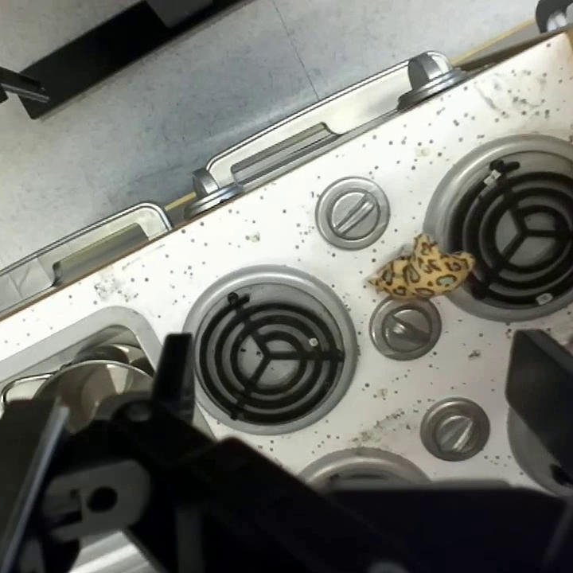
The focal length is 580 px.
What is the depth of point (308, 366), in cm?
44.2
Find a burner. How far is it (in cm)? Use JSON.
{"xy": [270, 325], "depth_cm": 43.8}
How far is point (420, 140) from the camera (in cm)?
41.0
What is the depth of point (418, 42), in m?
0.903
